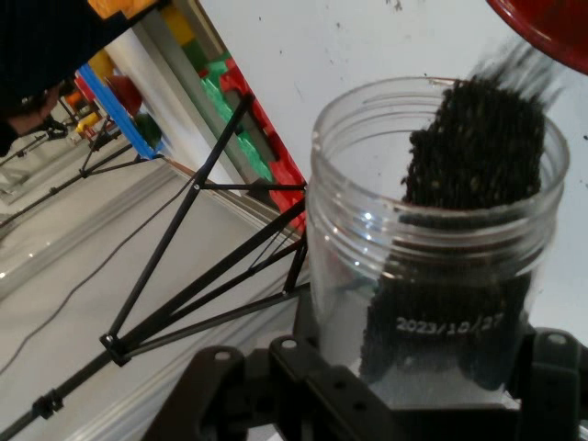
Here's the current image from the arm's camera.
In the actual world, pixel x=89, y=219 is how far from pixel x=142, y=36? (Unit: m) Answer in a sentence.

As the crow flies, pixel x=89, y=219 to pixel x=142, y=36 is 2.0 metres.

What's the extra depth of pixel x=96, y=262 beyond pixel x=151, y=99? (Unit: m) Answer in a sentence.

Depth-wise, pixel x=96, y=262 exceeds pixel x=151, y=99 by 0.9 metres.

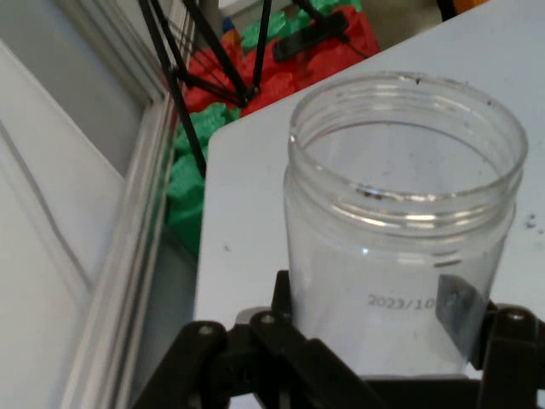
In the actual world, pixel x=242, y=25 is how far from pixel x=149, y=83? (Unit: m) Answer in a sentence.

As the crow flies, pixel x=242, y=25 to pixel x=149, y=83 is 0.3 metres.

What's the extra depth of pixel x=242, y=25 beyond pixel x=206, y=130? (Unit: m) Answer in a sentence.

Depth-wise, pixel x=242, y=25 exceeds pixel x=206, y=130 by 0.3 metres.

